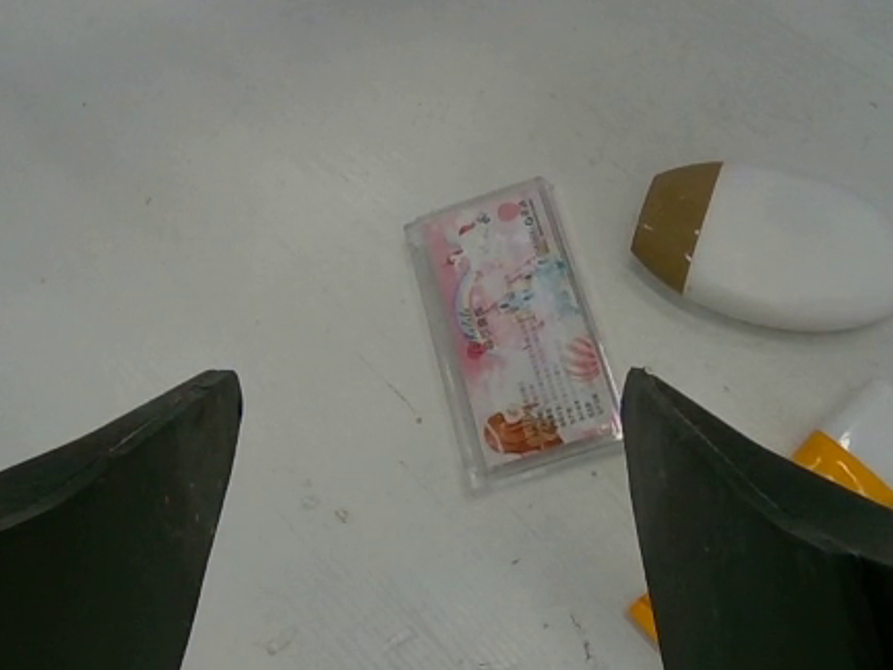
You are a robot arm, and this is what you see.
the orange tube at (846, 458) left-right relation to gripper = right
the pink packet at (515, 333) horizontal offset from tool tip (inches) = right 1.0
the orange tube at (846, 458) ahead of fingertips along the tool axis (inches) = 1.9
the pink packet at (515, 333) forward distance from tips along the tool axis (inches) = 4.3
